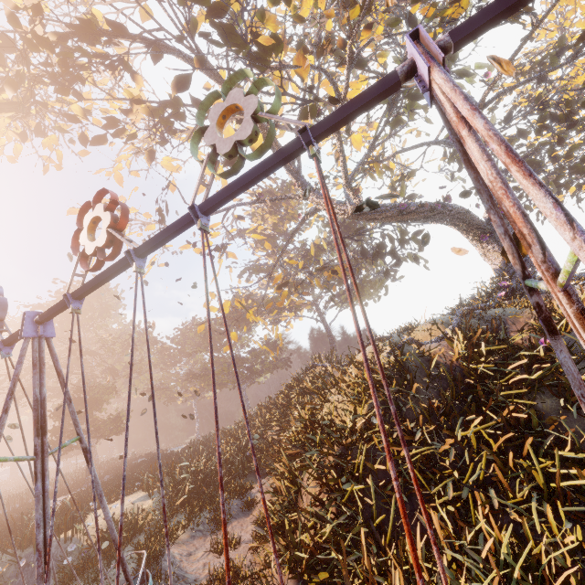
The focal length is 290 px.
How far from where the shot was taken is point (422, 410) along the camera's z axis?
7.18 m

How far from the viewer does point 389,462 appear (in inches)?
59.1

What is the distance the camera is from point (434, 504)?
6215 millimetres

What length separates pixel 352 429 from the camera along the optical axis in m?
8.16

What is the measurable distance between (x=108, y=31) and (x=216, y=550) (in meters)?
20.8

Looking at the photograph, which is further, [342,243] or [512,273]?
[512,273]

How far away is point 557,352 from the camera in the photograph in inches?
85.4

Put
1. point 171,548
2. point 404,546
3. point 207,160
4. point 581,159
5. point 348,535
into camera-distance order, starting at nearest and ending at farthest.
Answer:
point 207,160 < point 404,546 < point 348,535 < point 171,548 < point 581,159

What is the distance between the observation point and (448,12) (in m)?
12.0

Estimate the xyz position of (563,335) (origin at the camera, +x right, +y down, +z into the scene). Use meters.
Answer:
(7.95, 1.27, 8.58)

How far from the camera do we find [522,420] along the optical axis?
21.1ft

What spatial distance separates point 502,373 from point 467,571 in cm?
455

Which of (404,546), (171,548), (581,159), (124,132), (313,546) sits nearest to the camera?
(404,546)

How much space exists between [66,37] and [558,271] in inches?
736

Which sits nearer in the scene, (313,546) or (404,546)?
(404,546)

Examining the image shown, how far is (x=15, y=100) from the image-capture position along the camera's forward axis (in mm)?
15391

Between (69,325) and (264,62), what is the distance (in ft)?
143

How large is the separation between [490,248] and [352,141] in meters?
10.1

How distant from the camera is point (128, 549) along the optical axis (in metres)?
10.6

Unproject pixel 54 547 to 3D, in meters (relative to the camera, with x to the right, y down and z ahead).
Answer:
(-9.06, 9.72, 11.13)

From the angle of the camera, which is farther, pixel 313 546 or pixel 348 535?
pixel 313 546

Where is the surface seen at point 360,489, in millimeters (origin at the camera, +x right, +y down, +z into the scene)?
(1710, 4946, 7344)

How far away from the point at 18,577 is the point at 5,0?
2038 cm
